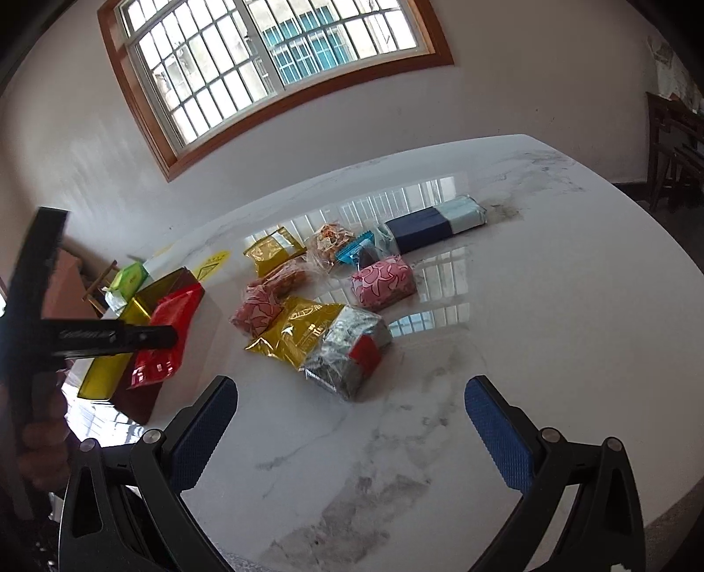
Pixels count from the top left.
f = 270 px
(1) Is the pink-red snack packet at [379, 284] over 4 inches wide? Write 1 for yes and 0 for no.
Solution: 0
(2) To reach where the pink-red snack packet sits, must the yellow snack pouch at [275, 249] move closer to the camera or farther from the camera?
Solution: closer
